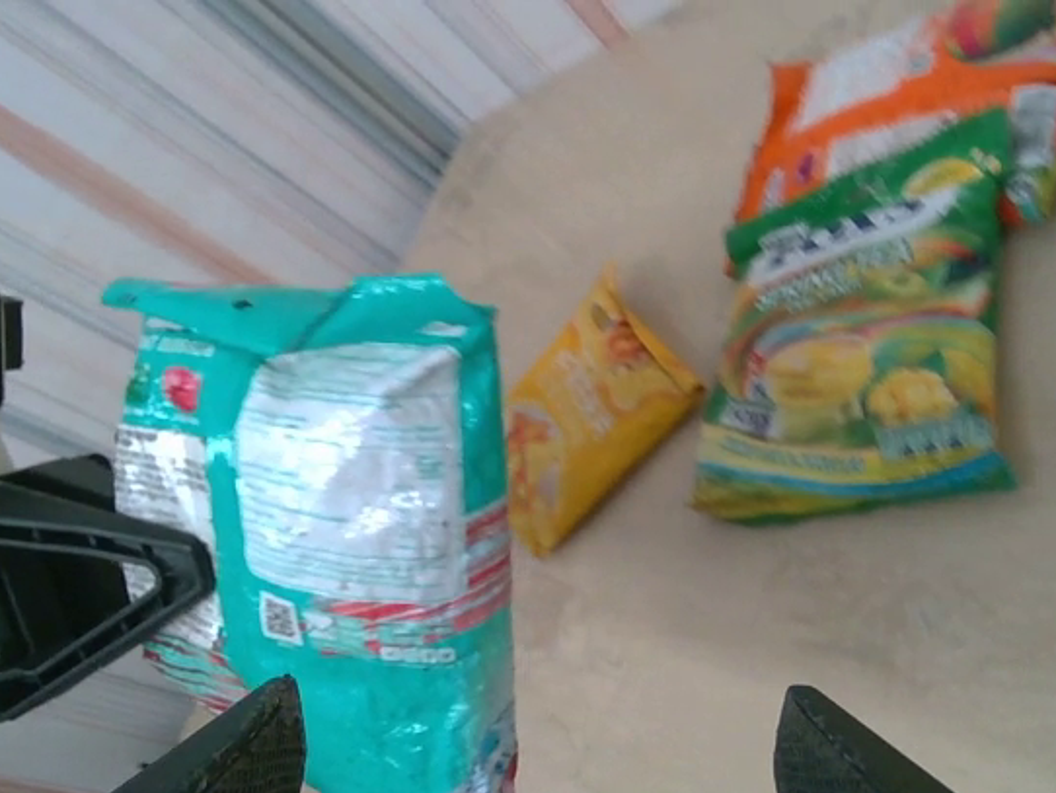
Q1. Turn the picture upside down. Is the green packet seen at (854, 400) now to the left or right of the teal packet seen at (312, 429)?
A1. left

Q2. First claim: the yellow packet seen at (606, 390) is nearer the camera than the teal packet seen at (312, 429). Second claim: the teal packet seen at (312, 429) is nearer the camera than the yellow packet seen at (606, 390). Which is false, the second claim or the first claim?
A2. the first claim

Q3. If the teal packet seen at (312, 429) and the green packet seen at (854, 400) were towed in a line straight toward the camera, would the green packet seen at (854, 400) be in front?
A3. no

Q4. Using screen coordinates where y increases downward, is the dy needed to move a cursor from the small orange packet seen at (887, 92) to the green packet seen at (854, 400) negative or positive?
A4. positive

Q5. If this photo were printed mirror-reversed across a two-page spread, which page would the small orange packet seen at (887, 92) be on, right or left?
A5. left

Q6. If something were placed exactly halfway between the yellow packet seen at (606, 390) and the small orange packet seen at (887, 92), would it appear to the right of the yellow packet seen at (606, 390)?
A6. yes

